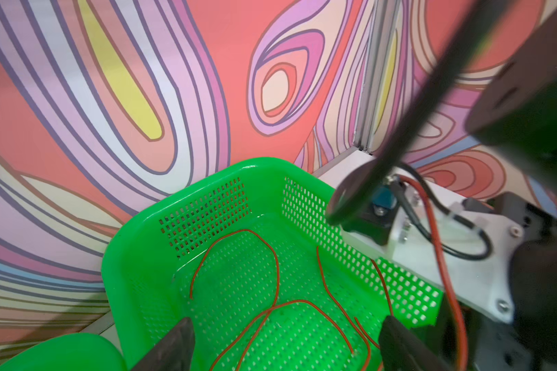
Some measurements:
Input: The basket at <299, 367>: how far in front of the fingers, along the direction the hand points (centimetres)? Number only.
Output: 8.7
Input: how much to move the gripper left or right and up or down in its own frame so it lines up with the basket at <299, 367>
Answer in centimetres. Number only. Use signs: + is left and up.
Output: -1.6, -17.9
